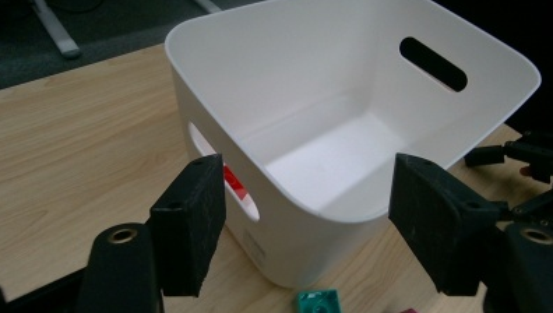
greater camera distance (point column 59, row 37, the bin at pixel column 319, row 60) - point column 59, row 37
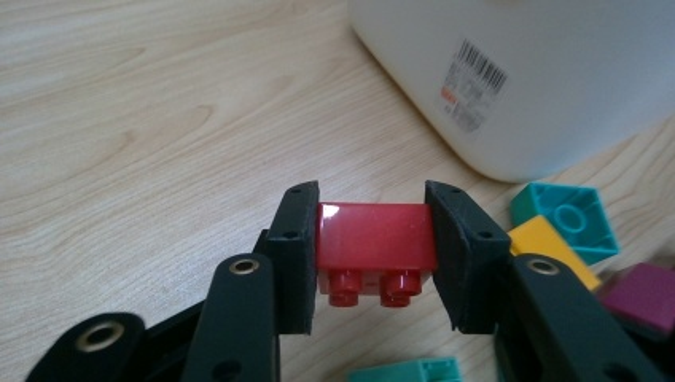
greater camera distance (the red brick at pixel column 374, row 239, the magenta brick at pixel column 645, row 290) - the magenta brick
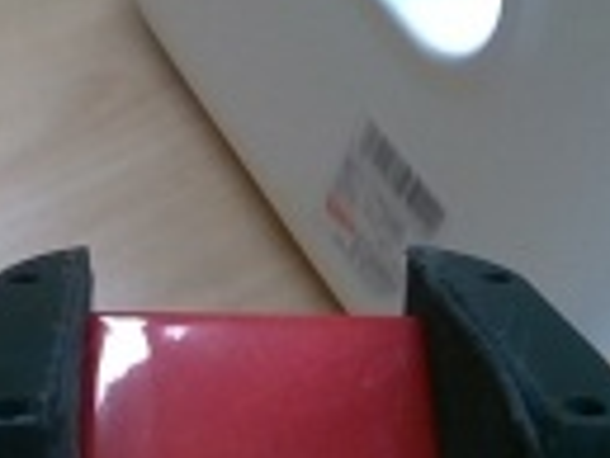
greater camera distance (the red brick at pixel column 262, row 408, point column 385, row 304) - point column 385, row 304
